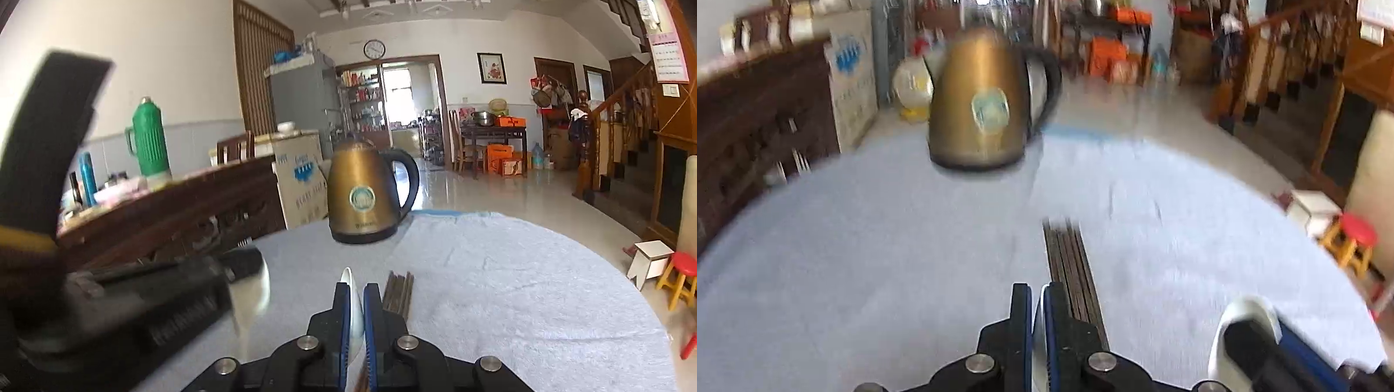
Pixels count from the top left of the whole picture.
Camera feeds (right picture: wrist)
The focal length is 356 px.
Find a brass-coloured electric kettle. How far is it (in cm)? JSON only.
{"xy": [984, 106], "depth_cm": 47.1}
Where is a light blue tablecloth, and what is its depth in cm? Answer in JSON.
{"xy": [859, 269], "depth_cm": 33.1}
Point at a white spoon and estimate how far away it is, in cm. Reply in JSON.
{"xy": [1245, 314], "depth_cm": 12.1}
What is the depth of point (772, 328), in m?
0.248
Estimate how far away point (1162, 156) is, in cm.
61.6
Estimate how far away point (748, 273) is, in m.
0.296
